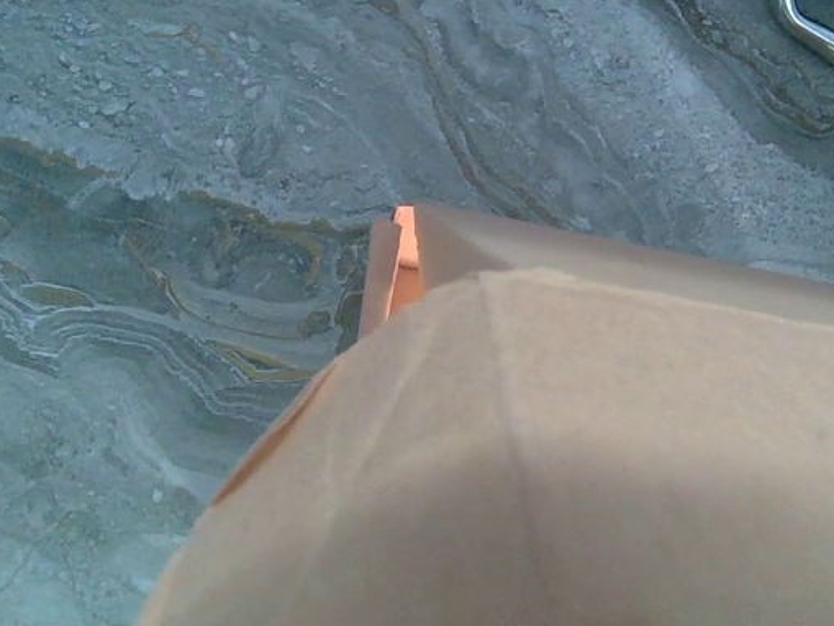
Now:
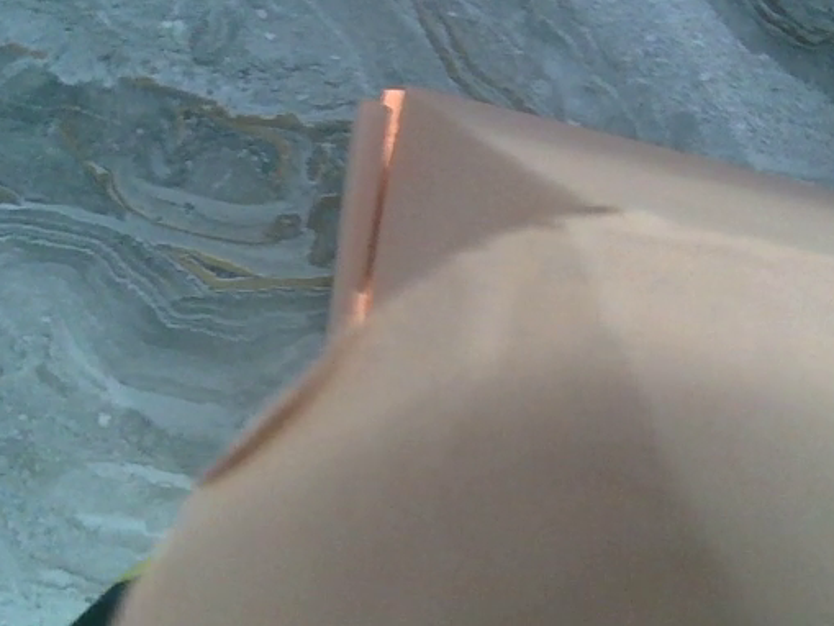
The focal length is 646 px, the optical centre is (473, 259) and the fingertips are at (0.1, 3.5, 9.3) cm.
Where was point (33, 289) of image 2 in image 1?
[102, 380]
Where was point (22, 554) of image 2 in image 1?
[86, 613]
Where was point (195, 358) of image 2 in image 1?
[236, 441]
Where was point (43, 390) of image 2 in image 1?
[108, 470]
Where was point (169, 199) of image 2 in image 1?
[217, 299]
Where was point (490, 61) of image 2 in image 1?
[505, 163]
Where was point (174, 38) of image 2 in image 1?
[224, 154]
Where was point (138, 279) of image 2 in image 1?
[189, 371]
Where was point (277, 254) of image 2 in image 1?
[309, 348]
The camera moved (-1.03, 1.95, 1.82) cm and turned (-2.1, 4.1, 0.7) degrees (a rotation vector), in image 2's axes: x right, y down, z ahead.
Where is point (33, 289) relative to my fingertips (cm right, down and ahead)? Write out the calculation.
Match in image 1: (102, 380)
Lens distortion: small
Corrected for the turn = (102, 380) rotated by (2.1, -4.1, -0.7) degrees = (42, 366)
Disparity in y = 366 - 289 = 77 px
Pixels from centre = 366 - 259 = 107 px
Depth = (focal length * move down - pixels from centre * move ahead) / disparity = (646 * 1.95 - 107 * 1.82) / 77 = (1259.7 - 194.74) / 77 = 1064.96 / 77 = 13.8 cm
Right of the camera = (x - centre x) * depth / focal length = (33 - 473) * 13.8 / 646 = -9.4 cm
Down from the camera = (y - centre y) * depth / focal length = (289 - 259) * 13.8 / 646 = 0.6 cm
From the fingertips = (right, down, depth) - fingertips = (-9.4, 0.6, 13.8) - (0.1, 3.5, 9.3) = (-9.5, -2.9, 4.5) cm
Would closing now pinch that exact spot? no
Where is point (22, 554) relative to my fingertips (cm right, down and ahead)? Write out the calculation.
Match in image 1: (86, 613)
Lens distortion: small
Corrected for the turn = (86, 613) rotated by (2.1, -4.1, -0.7) degrees = (33, 603)
Disparity in y = 603 - 554 = 49 px
Pixels from centre = 603 - 259 = 344 px
Depth = (focal length * move down - pixels from centre * move ahead) / disparity = (646 * 1.95 - 344 * 1.82) / 49 = (1259.7 - 626.08) / 49 = 633.62 / 49 = 12.9 cm
Right of the camera: about -9.2 cm
Down from the camera: about 6.0 cm
From the fingertips = (right, down, depth) - fingertips = (-9.2, 6.0, 12.9) - (0.1, 3.5, 9.3) = (-9.3, 2.5, 3.6) cm
Would closing now pinch that exact spot? no
